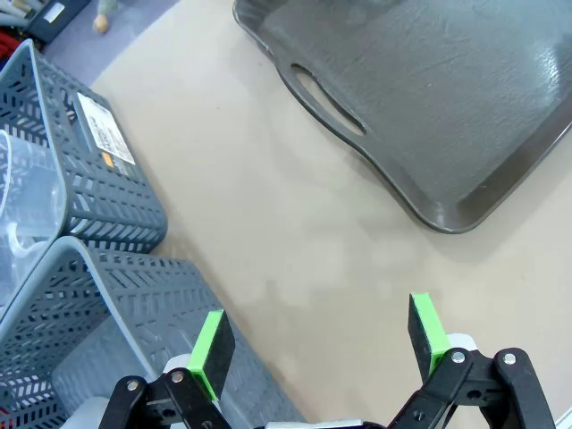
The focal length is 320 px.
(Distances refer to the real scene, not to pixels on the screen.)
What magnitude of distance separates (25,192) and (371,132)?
288 mm

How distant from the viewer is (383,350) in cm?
22.9

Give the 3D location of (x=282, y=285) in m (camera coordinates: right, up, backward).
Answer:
(-0.004, -0.052, -0.252)

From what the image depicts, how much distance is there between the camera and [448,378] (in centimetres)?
7.7

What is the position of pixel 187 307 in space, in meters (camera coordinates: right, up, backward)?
(-0.068, -0.059, -0.207)

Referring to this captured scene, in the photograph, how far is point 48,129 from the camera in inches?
6.53

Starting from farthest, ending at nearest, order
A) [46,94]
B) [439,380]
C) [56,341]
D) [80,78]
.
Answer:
[80,78], [56,341], [46,94], [439,380]

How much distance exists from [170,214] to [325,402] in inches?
8.32

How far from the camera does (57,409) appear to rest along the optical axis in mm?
279

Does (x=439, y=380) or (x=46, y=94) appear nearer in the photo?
(x=439, y=380)

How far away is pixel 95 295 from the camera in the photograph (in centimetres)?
22.5

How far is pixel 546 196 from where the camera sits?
0.207m

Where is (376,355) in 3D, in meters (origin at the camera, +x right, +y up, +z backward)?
(0.068, -0.105, -0.229)

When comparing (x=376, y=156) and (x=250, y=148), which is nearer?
(x=376, y=156)

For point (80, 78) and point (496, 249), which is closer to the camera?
point (496, 249)

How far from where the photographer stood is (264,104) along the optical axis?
27.0cm

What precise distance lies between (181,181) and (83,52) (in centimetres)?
215.4

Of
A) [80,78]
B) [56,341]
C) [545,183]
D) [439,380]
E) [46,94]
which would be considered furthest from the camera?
[80,78]

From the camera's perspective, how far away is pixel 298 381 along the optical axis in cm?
24.1

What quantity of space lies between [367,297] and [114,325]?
242 mm

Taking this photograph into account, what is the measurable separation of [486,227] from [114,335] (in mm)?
350

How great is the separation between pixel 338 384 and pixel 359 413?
32 millimetres

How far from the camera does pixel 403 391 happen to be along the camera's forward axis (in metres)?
0.221
